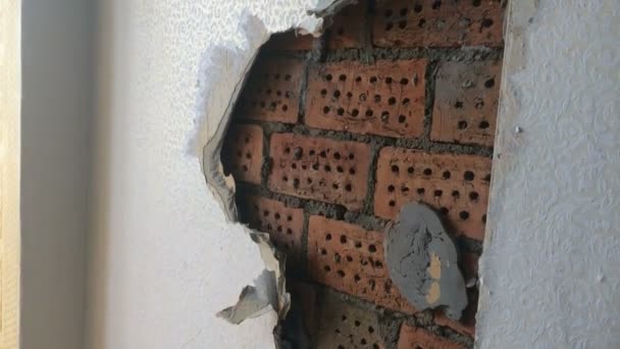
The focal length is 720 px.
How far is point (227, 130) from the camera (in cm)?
145.1
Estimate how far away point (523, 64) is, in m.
1.005
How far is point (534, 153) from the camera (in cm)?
100.2
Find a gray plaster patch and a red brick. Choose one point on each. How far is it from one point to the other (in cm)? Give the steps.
Gray plaster patch: at (424, 261), depth ≈ 115.4 cm
Red brick: at (368, 97), depth ≈ 123.6 cm
Gap in the image plane ≈ 28.6 cm
Depth gap = 123.6 - 115.4 = 8.2 cm
Straight-line distance = √(gap in the image plane² + depth gap²) = √(28.6² + 8.2²) = 29.8 cm
